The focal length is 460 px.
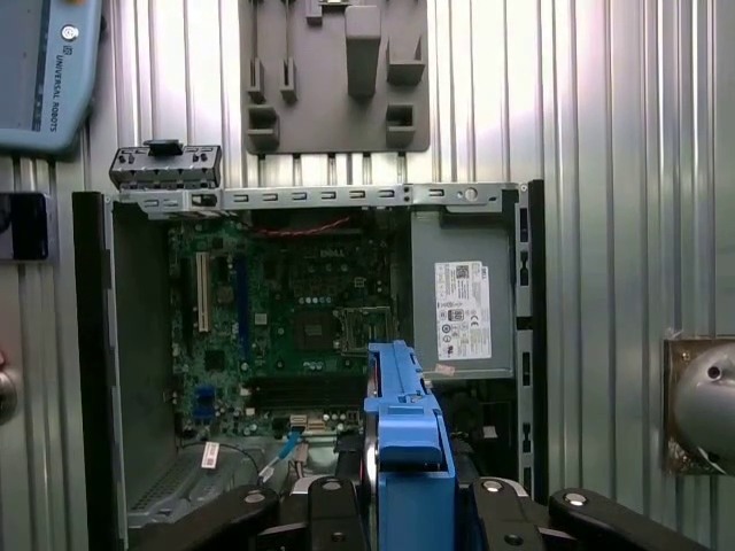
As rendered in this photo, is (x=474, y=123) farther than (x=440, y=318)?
Yes

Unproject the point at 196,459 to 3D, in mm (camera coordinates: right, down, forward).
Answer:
(-184, 193, 487)

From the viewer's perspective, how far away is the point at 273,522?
0.10 meters

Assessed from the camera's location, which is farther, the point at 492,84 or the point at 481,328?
the point at 492,84

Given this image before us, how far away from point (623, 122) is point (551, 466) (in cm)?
40.8

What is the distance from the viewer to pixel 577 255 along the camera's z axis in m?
0.52

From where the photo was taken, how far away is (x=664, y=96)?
518 millimetres

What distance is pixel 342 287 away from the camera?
499 mm

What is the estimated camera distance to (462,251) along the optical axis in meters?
0.36

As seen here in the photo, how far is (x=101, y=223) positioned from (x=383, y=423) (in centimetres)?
30.6

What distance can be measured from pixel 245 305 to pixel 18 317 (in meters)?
0.27

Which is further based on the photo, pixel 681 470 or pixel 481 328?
pixel 681 470

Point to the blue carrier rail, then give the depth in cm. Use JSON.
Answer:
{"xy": [402, 431], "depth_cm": 13.1}

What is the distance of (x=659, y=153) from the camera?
1.704 ft

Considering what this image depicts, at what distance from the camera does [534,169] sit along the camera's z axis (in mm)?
518

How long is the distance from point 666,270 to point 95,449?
60.1 centimetres

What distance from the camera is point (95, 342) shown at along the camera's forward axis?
13.54 inches

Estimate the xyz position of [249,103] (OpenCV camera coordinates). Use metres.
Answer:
(-0.131, -0.197, 0.502)
